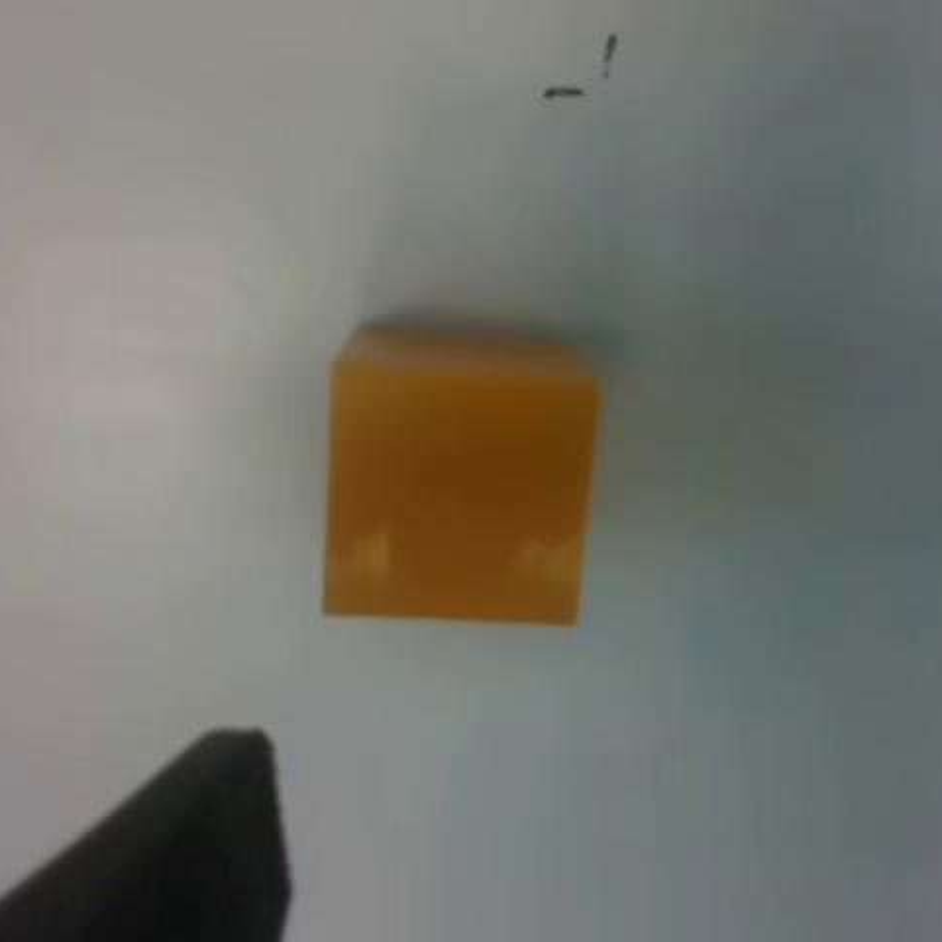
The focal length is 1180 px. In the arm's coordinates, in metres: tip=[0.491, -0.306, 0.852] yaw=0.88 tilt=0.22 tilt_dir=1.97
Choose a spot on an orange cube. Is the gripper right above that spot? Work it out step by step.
Orange cube: at (460, 477)
Where the gripper would land: (576, 599)
Offset right in the image: about -0.017 m
Offset up in the image: about 0.019 m
Image right, in the arm's axes = (cos(yaw), sin(yaw)) = (cos(0.88), sin(0.88)) = (0.637, 0.771)
Image up, in the arm's axes = (-sin(yaw), cos(yaw)) = (-0.771, 0.637)
Move = offset right * image right + offset up * image up = -0.017 * (0.637, 0.771) + 0.019 * (-0.771, 0.637) = (-0.025, -0.001) m
Target = tip + move = (0.491, -0.306) + (-0.025, -0.001) = (0.466, -0.307) m
Distance to move = sqrt((-0.025)^2 + (-0.001)^2) = 0.025 m
Lined up (within 0.02 m)? 0.025 >= 0.02, so no
